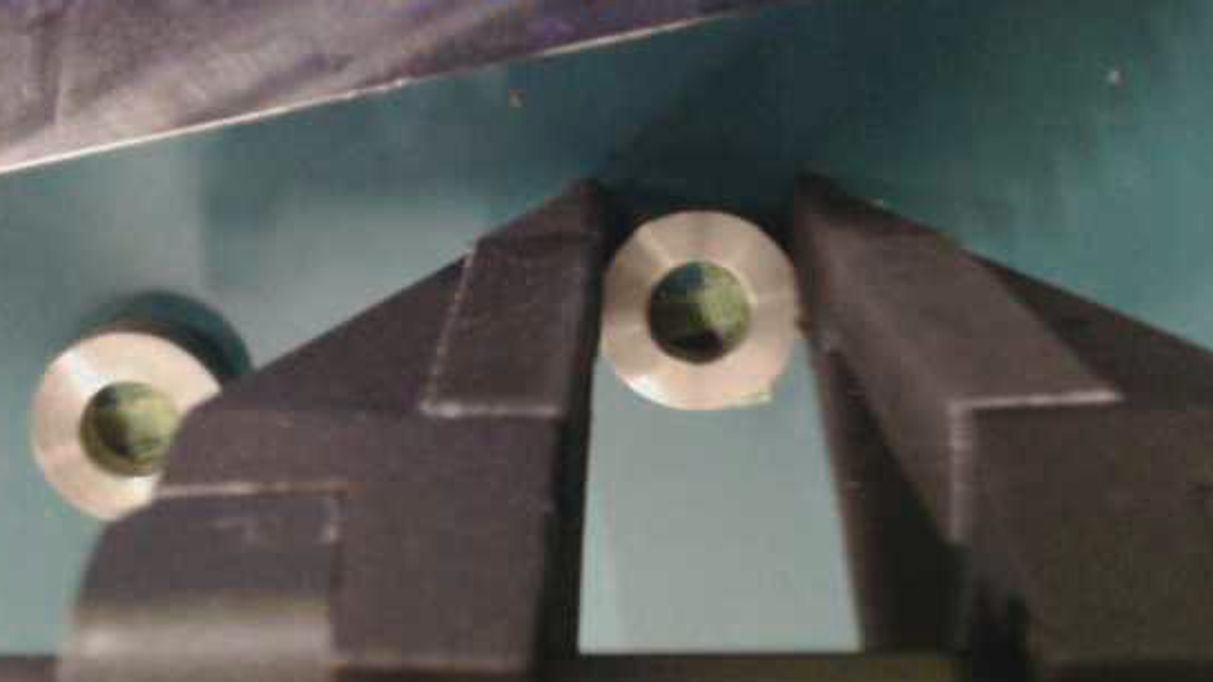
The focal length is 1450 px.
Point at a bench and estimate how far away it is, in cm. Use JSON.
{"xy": [1151, 72], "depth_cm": 16.6}
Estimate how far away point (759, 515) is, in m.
0.177
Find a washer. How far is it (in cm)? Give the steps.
Position in the image: (699, 310)
Edge pixels: (701, 212), (701, 408)
Apparent size = 408 − 212 = 196 px
Actual size ≈ 2.3 cm
Depth = focal length × actual size / apparent size = 1450 × 2.3 / 196 = 17.0 cm
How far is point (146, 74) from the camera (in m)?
0.141
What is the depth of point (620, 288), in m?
0.163
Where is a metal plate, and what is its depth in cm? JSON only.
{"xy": [351, 72], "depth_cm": 14.1}
